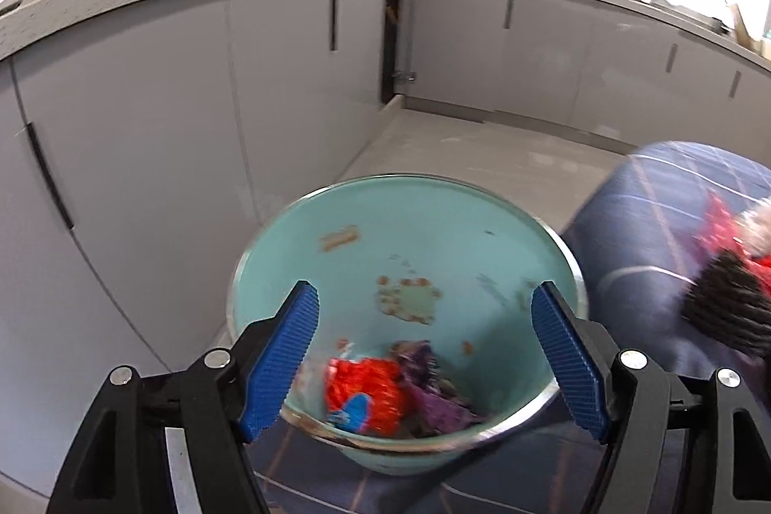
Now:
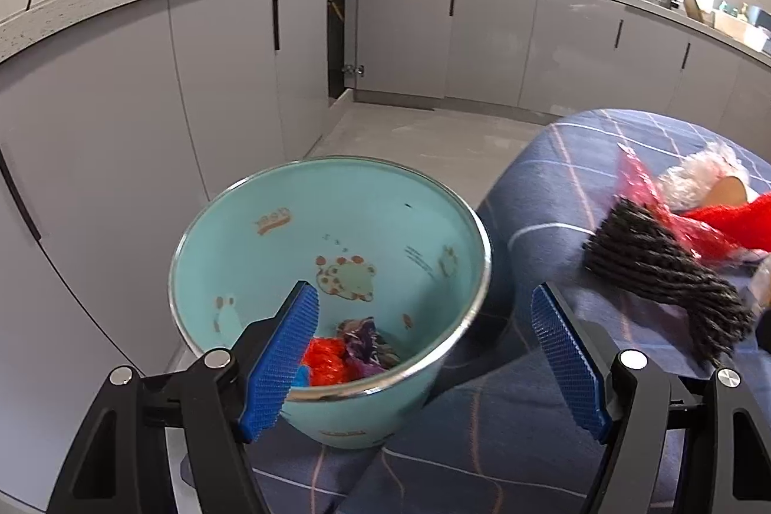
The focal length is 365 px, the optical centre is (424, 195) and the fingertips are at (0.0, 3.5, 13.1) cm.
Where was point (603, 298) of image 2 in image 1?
[698, 349]
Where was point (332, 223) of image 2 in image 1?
[402, 244]
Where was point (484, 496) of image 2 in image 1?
out of view
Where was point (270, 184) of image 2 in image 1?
[341, 200]
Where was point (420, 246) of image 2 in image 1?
[496, 275]
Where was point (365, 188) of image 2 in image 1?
[444, 211]
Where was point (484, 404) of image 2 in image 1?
[574, 452]
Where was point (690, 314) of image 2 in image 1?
[768, 365]
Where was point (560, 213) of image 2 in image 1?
[652, 255]
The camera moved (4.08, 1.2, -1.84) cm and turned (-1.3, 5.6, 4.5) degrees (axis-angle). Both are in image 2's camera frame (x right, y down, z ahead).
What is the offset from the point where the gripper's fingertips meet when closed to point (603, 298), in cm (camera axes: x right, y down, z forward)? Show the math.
Same point in image 1: (698, 349)
Lens distortion: too large to triangulate
Estimated depth ≈ 17.5 cm
Right of the camera ≈ 9.7 cm
Down from the camera ≈ 5.6 cm
From the fingertips = (right, down, depth) − fingertips = (9.7, 5.6, 17.5) − (0.0, 3.5, 13.1) = (9.7, 2.1, 4.4) cm
Between the fingers? no
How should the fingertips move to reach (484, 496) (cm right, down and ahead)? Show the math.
Same point in image 1: out of view, so can't triangulate
Estimated depth ≈ 16.6 cm
Right of the camera ≈ 3.7 cm
Down from the camera ≈ 18.6 cm
From the fingertips = (right, down, depth) − fingertips = (3.7, 18.6, 16.6) − (0.0, 3.5, 13.1) = (3.7, 15.1, 3.5) cm
Between the fingers? no
